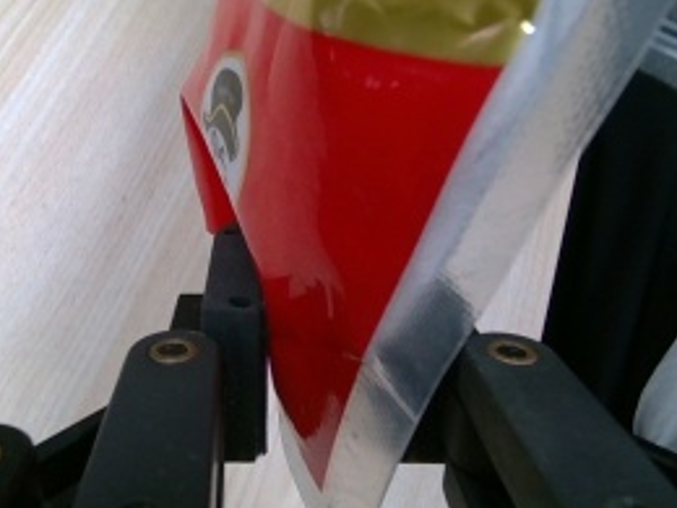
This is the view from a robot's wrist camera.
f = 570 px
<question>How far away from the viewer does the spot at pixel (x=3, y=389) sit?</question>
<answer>15.7 cm.</answer>
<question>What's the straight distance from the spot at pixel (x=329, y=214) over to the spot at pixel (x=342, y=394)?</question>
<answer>2.7 cm.</answer>
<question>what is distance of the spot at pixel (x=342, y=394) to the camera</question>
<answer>8.4 cm.</answer>
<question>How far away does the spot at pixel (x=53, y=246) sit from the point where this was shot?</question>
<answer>17.6 cm.</answer>
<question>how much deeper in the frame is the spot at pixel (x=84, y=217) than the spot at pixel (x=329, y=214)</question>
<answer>10.7 cm.</answer>
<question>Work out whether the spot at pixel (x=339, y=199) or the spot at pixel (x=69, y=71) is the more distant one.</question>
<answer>The spot at pixel (x=69, y=71).</answer>
